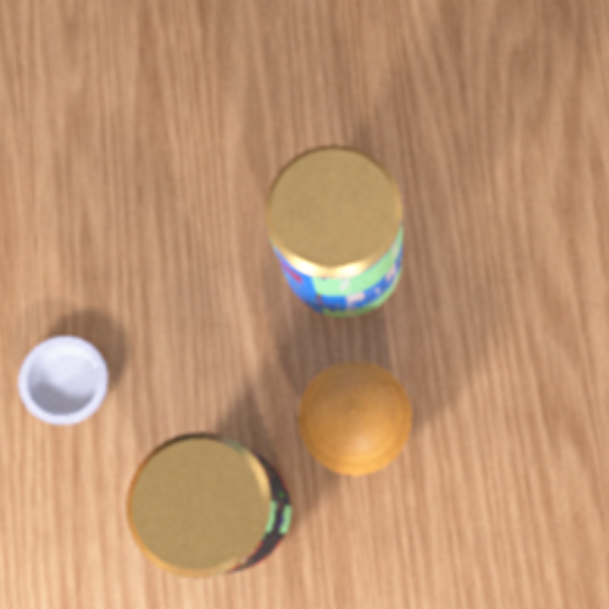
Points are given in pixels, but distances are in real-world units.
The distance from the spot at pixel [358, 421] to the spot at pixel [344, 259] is 9.2 cm.
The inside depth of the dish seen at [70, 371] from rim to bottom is 1.3 cm.
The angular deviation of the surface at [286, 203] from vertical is 90°.
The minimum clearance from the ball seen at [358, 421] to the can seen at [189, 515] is 2.3 cm.
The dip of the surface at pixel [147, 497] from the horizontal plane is 1°.
